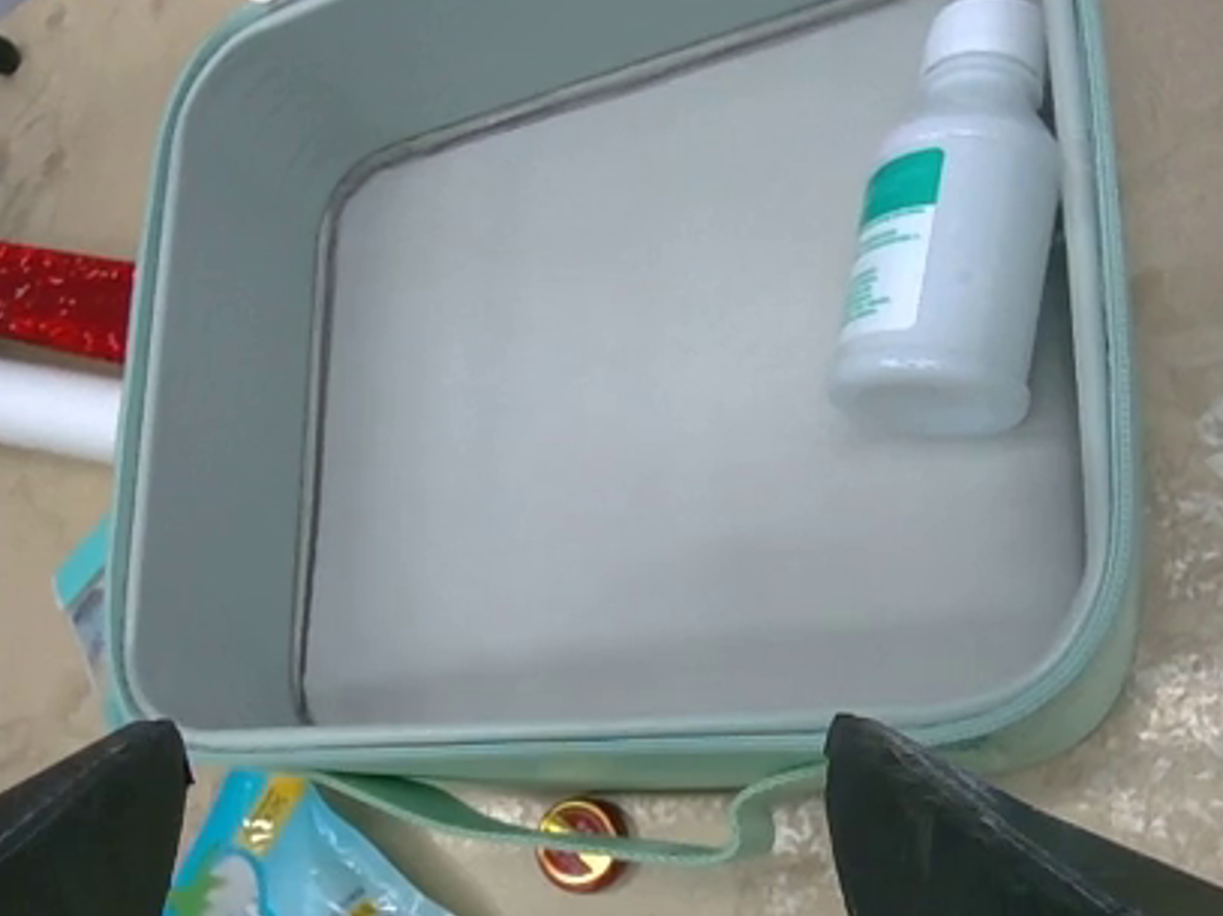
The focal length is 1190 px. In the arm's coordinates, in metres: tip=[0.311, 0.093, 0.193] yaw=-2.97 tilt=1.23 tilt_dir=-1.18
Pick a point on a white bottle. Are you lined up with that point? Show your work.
White bottle: pixel (960, 196)
Going straight down, the gripper lands at: (868, 847)
Error right in the image ≈ 0.047 m
Error up in the image ≈ 0.136 m
Image right, in the arm's axes = (cos(yaw), sin(yaw)) = (cos(-2.97), sin(-2.97)) = (-0.985, -0.171)
Image up, in the arm's axes = (-sin(yaw), cos(yaw)) = (0.171, -0.985)
Move = error right * image right + error up * image up = 0.047 * (-0.985, -0.171) + 0.136 * (0.171, -0.985) = (-0.023, -0.142) m
New position = tip + move = (0.311, 0.093) + (-0.023, -0.142) = (0.288, -0.049) m
Distance to move = sqrt((-0.023)^2 + (-0.142)^2) = 0.144 m
Lined up (within 0.02 m)? 0.144 >= 0.02, so no
